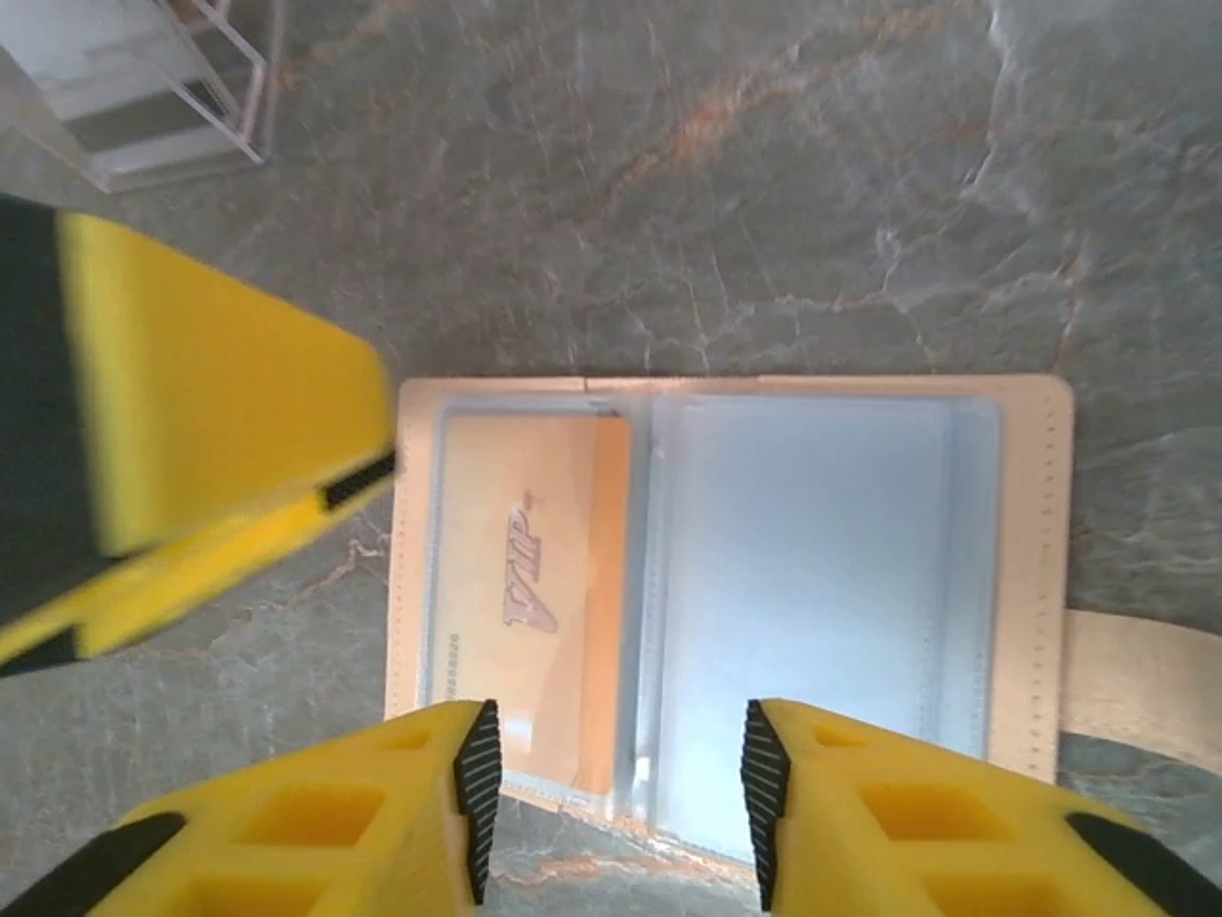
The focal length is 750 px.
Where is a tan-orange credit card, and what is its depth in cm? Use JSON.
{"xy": [531, 526], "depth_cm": 17.9}
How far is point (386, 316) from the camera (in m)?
0.220
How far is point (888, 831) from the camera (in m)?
0.070
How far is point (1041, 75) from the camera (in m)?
0.138
